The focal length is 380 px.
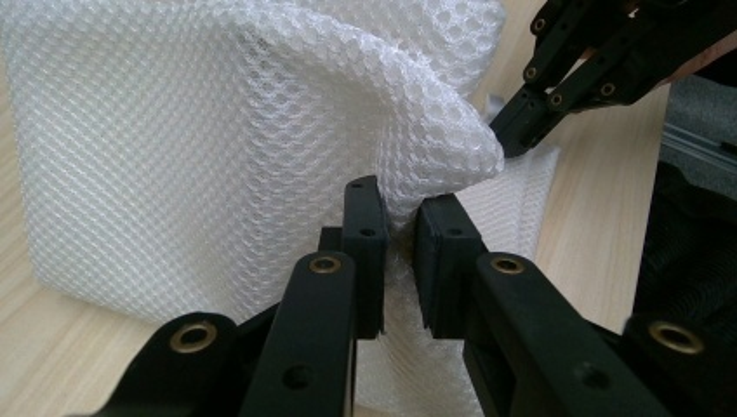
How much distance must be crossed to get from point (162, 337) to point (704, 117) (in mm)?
1720

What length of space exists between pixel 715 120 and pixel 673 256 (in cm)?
146.2

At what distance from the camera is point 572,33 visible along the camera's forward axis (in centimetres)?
17.2

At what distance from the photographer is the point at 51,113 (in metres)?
0.115

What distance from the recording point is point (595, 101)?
0.171 m

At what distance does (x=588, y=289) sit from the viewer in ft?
0.616

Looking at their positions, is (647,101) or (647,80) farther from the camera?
(647,101)

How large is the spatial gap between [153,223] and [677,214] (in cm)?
29.7

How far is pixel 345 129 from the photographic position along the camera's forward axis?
0.334 feet

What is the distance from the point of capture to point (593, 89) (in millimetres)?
168

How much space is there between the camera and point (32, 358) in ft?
0.523

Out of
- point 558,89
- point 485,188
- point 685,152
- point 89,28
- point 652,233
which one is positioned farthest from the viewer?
point 685,152

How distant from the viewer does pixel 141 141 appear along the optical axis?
116 millimetres

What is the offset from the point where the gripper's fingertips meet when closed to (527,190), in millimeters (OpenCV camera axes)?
(79, -12, 99)

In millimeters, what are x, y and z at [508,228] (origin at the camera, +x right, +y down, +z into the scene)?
(72, 10, 196)

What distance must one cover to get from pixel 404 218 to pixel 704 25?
0.471ft

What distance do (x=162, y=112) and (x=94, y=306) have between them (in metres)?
0.116

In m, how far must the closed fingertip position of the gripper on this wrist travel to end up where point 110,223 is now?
0.104

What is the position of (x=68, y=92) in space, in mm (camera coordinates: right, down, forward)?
(-89, -34, 110)

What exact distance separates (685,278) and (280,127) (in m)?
0.249

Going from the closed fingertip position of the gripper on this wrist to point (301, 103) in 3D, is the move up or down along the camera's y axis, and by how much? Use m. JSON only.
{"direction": "up", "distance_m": 0.030}

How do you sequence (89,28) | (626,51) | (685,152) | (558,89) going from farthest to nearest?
1. (685,152)
2. (558,89)
3. (626,51)
4. (89,28)

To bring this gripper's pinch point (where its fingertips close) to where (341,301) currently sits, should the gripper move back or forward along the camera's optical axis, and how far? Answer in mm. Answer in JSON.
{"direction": "back", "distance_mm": 48}

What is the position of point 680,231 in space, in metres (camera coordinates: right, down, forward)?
(0.198, 0.015, 0.238)

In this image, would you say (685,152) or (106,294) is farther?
(685,152)

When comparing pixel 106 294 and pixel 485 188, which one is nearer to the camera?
pixel 106 294

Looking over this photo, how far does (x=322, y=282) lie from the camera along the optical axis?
6.8cm
